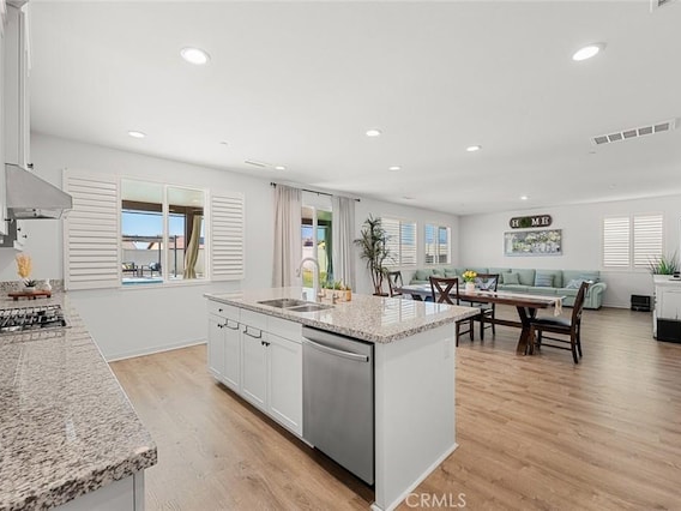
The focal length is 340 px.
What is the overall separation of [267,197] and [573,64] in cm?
438

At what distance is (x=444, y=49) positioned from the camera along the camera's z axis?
2127 millimetres

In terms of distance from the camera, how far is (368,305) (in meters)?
2.65

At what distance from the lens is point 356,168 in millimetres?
5024

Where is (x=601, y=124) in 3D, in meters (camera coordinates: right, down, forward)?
(2.53, -1.28, 3.29)

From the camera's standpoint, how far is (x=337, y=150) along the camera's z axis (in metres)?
4.15

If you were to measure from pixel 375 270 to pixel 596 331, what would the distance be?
13.2ft

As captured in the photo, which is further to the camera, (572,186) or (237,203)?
(572,186)

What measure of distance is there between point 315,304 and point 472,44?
2.13m

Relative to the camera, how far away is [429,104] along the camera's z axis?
291cm

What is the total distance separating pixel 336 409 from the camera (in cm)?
197

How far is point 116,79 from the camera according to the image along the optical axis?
2.49 m

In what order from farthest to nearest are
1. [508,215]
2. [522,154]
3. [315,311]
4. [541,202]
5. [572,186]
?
[508,215]
[541,202]
[572,186]
[522,154]
[315,311]

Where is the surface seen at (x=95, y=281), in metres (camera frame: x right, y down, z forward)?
(-2.87, 0.30, 3.94)

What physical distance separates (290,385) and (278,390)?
0.17m

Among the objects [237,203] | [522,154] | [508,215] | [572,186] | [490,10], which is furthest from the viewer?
[508,215]

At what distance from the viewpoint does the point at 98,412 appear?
0.84 meters

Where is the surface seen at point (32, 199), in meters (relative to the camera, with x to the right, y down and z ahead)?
(-1.21, -0.22, 1.32)

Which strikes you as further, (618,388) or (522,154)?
(522,154)

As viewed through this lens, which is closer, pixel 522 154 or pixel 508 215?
pixel 522 154

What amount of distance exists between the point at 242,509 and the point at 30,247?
3618 mm

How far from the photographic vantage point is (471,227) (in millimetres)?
10673

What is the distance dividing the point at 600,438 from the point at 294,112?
3.48 meters
